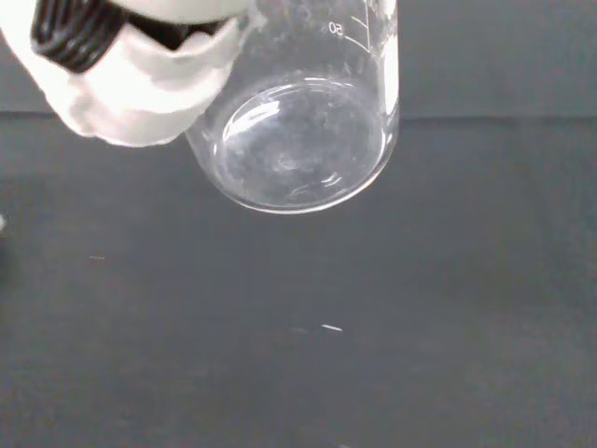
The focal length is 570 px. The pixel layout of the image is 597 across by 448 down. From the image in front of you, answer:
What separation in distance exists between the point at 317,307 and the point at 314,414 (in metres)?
0.063

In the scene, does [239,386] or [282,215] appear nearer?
[239,386]

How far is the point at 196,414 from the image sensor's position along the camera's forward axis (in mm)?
272

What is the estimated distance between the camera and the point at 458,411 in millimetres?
267

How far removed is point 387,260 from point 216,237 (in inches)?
4.22

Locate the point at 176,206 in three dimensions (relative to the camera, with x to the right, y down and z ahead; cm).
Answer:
(-8.3, -1.2, 38.1)

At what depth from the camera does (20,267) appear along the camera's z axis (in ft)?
1.139

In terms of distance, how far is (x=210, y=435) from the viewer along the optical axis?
26.4cm

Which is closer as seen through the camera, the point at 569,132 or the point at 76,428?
the point at 76,428

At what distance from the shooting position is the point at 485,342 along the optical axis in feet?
0.964

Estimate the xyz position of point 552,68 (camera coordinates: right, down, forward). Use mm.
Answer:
(215, -134, 492)

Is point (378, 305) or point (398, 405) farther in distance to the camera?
point (378, 305)

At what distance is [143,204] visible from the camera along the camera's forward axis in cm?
38.3

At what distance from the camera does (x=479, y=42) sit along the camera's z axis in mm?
533

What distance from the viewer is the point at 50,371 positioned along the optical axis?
0.293m

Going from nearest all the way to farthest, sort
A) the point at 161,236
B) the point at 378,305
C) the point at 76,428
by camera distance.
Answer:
1. the point at 76,428
2. the point at 378,305
3. the point at 161,236

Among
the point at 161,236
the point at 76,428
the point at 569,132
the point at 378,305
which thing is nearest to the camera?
the point at 76,428

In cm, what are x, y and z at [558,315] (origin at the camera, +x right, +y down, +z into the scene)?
(13.6, 4.8, 30.4)

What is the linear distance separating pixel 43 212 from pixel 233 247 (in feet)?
0.446

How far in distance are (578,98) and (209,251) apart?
318mm

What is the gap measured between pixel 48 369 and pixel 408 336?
185 millimetres

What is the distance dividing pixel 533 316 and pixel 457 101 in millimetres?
215

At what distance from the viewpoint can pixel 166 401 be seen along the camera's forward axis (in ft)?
0.910
